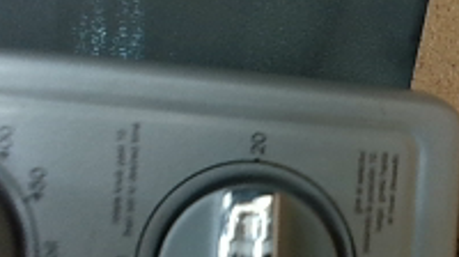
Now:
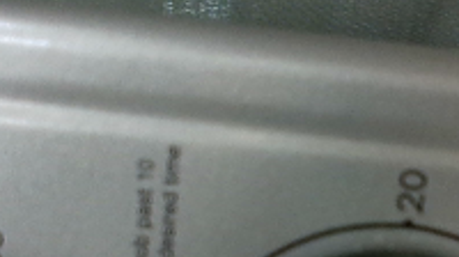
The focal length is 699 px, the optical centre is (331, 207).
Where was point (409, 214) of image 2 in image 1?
[257, 155]
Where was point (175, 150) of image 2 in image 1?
[137, 125]
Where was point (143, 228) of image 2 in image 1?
[120, 165]
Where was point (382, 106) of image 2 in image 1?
[241, 102]
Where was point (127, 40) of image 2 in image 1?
[110, 70]
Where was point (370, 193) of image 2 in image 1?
[237, 145]
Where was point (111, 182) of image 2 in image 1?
[102, 142]
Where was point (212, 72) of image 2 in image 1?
[154, 85]
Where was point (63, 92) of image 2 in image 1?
[77, 97]
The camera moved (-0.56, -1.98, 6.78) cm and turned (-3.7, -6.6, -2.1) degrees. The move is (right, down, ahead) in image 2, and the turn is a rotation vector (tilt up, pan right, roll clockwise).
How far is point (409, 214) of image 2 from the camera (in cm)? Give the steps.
Same point in image 1: (257, 155)
Lens distortion: small
Corrected for the turn = (257, 155) rotated by (3.7, 6.6, 2.1) degrees = (340, 108)
Parallax in y = 108 - 214 = -106 px
Pixels from centre = 108 - 207 = -99 px
Depth = (focal length * move down - pixels from centre * move ahead) / parallax = (699 * (-1.98) - (-99) * 6.78) / (-106) = (-1384.02 - (-671.22)) / (-106) = -712.8 / (-106) = 6.7 cm
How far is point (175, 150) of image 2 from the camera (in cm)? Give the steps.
Same point in image 1: (137, 125)
Lens distortion: small
Corrected for the turn = (137, 125) rotated by (3.7, 6.6, 2.1) degrees = (224, 76)
Parallax in y = 76 - 150 = -74 px
Pixels from centre = 76 - 207 = -131 px
Depth = (focal length * move down - pixels from centre * move ahead) / parallax = (699 * (-1.98) - (-131) * 6.78) / (-74) = (-1384.02 - (-888.18)) / (-74) = -495.84 / (-74) = 6.7 cm
